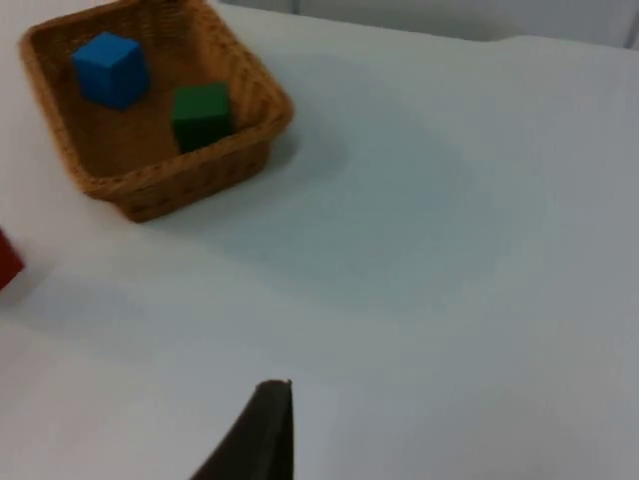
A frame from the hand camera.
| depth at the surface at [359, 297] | 18.8 in |
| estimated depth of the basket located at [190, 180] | 20.5 in |
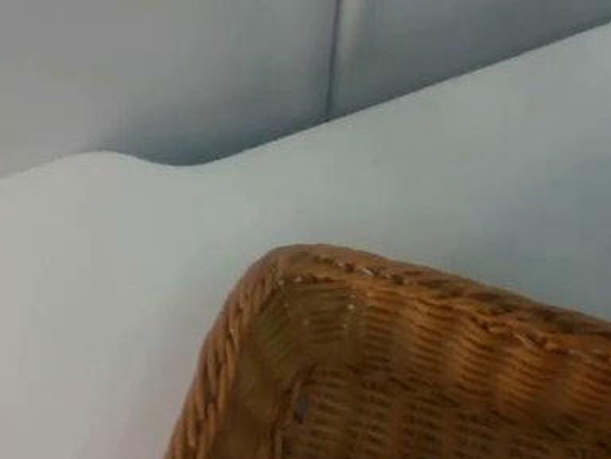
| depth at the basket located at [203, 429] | 13.9 in |
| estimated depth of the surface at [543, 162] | 19.2 in |
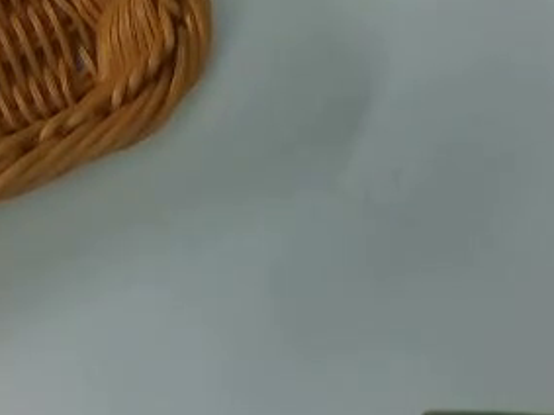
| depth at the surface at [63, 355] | 14.1 in |
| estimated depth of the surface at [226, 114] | 15.1 in |
